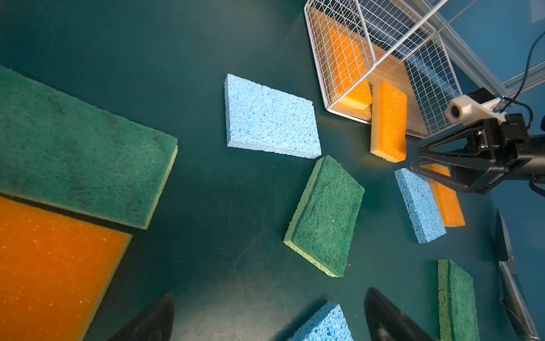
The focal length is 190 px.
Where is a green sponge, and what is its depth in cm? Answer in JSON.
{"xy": [318, 235], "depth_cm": 19.5}
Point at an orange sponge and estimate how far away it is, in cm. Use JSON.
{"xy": [61, 255], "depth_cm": 11.0}
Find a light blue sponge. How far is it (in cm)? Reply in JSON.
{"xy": [326, 326], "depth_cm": 17.9}
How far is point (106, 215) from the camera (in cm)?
12.4
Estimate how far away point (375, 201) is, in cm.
28.2
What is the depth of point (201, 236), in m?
0.163
